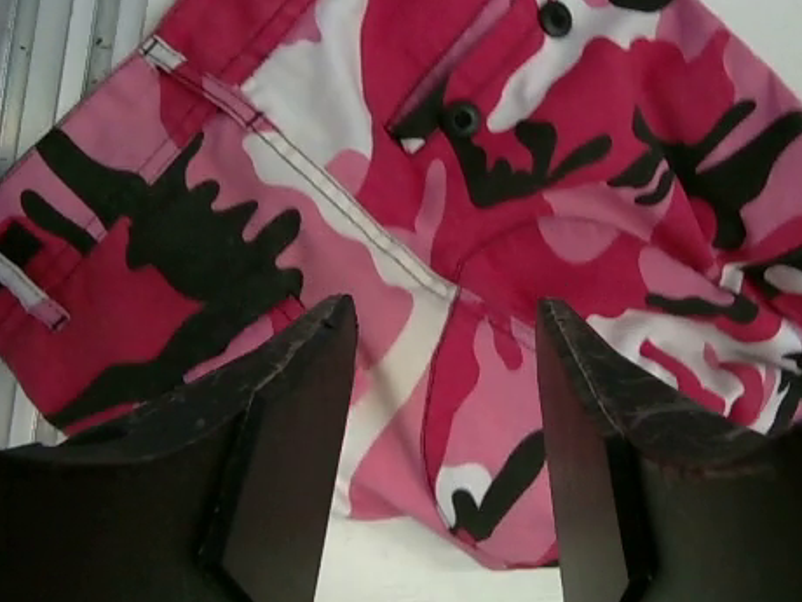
<question>Horizontally in the photo, is the path from the cloth @ (424, 100) to the black button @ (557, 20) to the right or to the left?</question>
<answer>right</answer>
<question>Would a 30 cm advance of the gripper push its fingertips past the spot where they're even with the cloth @ (424, 100)?</question>
<answer>yep</answer>
